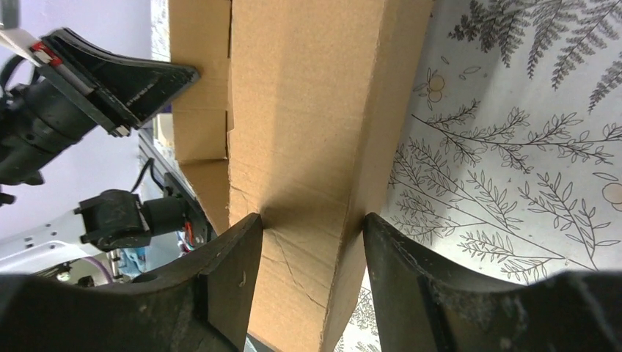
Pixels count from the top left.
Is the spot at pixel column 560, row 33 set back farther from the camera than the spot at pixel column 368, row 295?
No
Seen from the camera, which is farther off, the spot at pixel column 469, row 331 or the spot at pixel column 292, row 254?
The spot at pixel column 292, row 254
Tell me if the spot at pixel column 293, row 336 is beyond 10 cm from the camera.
Yes
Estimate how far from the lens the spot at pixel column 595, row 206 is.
14.9 cm
